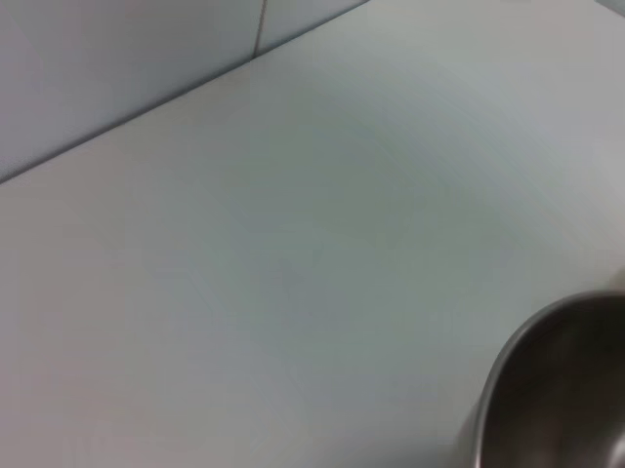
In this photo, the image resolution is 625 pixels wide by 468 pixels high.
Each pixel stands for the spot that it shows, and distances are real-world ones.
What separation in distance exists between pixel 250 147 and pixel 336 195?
0.063m

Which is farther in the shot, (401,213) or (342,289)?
(401,213)

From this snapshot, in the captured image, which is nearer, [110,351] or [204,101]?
[110,351]

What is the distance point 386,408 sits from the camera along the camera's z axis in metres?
0.289

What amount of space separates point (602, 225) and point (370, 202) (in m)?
0.165

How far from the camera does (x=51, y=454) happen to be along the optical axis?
24.3 centimetres

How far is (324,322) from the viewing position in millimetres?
312

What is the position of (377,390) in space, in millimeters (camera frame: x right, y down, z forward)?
(35, 76, 293)

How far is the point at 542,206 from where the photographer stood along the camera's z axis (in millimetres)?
407

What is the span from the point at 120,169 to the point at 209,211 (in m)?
0.057

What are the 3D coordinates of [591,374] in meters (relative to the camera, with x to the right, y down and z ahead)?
(0.125, 0.061, 0.264)

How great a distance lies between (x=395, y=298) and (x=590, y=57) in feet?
1.204

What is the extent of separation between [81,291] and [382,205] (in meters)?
0.183

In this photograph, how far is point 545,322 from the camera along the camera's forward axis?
233 mm

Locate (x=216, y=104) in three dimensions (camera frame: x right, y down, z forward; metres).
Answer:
(-0.059, -0.088, 0.396)

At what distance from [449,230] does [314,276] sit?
0.326 ft

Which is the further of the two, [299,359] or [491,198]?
[491,198]

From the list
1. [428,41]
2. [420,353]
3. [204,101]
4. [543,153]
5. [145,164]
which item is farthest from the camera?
[428,41]

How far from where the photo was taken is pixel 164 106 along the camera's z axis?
383 millimetres

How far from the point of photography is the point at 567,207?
0.413 meters

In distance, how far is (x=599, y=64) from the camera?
21.56 inches

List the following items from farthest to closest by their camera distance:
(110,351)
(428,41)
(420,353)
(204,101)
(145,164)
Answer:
(428,41) → (204,101) → (145,164) → (420,353) → (110,351)

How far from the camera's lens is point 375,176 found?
389 mm
